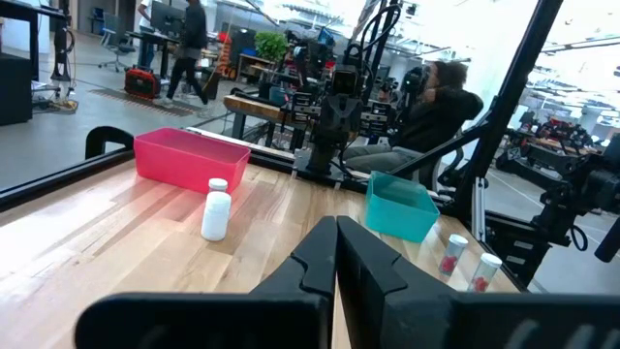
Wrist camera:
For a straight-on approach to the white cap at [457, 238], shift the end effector 8.6 inches to the right and 8.1 inches down.
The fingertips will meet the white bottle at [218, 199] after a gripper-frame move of 5.4 inches to the left, 4.6 inches down and 11.4 inches forward.
